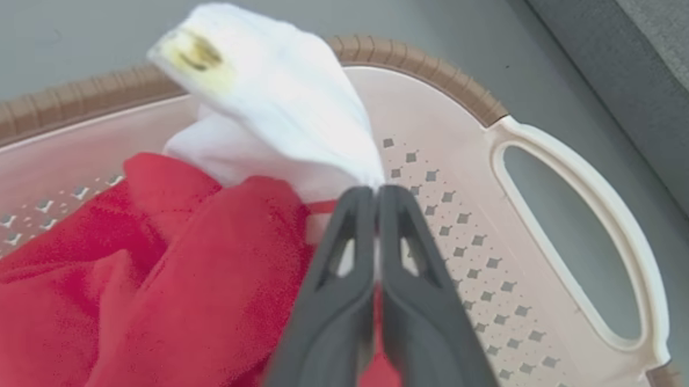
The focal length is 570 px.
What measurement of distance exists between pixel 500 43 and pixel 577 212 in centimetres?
15.3

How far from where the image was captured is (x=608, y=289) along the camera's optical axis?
41.0 cm

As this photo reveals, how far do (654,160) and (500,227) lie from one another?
0.257 metres

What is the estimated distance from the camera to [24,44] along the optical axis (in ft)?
1.049

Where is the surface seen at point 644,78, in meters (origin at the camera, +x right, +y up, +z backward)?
(0.216, 0.082, -0.390)

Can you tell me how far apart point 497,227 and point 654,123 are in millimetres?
236

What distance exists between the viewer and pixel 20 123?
15.9 cm

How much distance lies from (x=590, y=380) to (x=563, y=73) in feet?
1.035

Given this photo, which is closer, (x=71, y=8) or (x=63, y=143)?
(x=63, y=143)

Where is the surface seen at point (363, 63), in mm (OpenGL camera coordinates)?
(7, 51, -220)

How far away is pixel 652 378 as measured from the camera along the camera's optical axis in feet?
0.699

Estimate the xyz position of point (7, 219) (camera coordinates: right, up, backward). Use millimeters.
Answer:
(-103, -8, -182)

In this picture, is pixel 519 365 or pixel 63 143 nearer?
pixel 63 143

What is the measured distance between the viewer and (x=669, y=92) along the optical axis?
1.230 ft

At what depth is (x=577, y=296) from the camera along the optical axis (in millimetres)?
236

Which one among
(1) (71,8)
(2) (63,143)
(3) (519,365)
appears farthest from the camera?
(1) (71,8)

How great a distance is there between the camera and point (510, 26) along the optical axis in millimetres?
476

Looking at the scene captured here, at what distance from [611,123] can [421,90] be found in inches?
12.22

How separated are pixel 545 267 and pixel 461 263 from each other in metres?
0.043

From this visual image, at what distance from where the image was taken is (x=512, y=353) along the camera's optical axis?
26.6 cm

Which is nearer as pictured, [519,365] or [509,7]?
[519,365]

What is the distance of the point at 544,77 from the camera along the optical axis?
1.537 feet

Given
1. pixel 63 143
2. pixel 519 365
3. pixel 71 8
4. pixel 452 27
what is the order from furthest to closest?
pixel 452 27 > pixel 71 8 > pixel 519 365 > pixel 63 143
